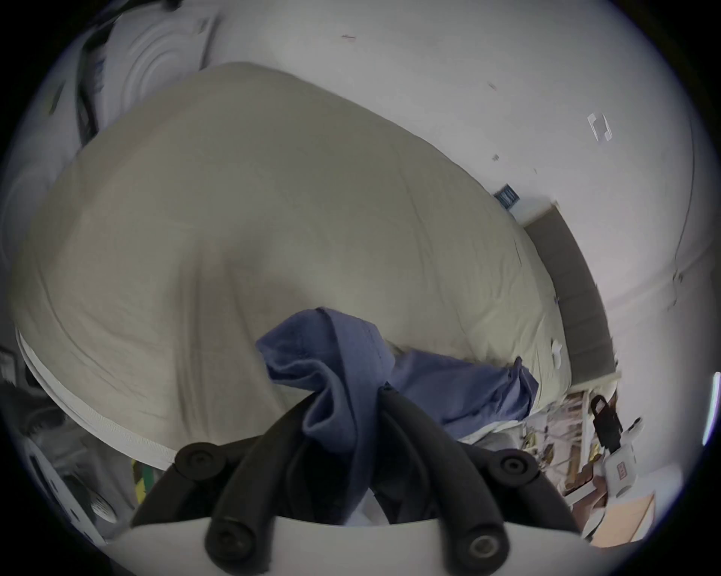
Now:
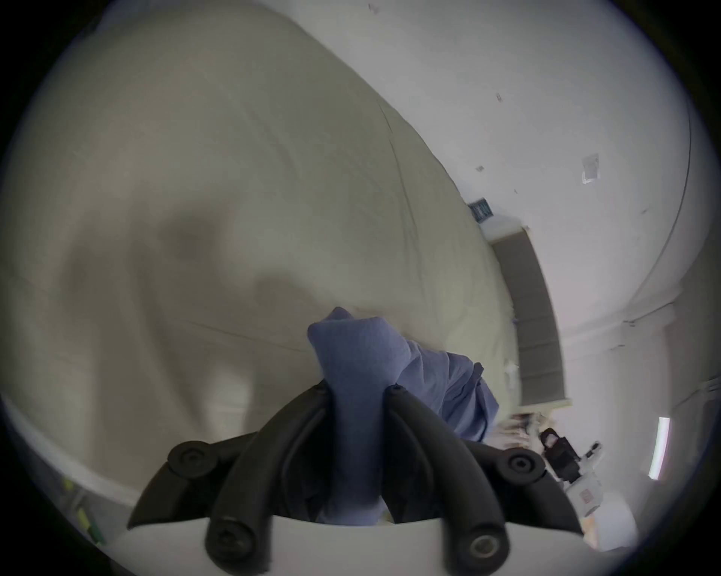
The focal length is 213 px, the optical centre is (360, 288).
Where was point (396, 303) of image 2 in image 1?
[421, 312]
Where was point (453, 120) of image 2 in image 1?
[454, 115]
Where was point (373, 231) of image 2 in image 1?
[393, 254]
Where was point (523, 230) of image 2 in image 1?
[553, 206]
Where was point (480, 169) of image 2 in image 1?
[496, 158]
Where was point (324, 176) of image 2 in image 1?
[343, 219]
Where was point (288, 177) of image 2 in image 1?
[314, 230]
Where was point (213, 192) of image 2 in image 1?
[262, 258]
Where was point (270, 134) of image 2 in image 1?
[290, 194]
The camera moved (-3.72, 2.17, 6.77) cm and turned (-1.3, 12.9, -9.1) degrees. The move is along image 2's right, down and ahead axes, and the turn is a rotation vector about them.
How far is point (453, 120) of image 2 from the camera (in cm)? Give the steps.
Match in image 1: (454, 115)
Lens distortion: too large to triangulate
Depth by eye ≈ 75.1 cm
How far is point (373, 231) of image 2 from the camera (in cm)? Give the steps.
Match in image 1: (393, 254)
Lens distortion: small
With the camera's turn undone = (393, 254) rotated by (1.3, -12.9, 9.1) degrees = (350, 251)
Parallax in x = 350 − 373 = -23 px
Pixels from centre = 350 − 360 = -10 px
Depth = (focal length × move right − pixels from centre × move ahead) / parallax = (213 × (-3.72) − (-10) × 6.77) / (-23) = (-792.36 − (-67.7)) / (-23) = -724.66 / (-23) = 31.5 cm
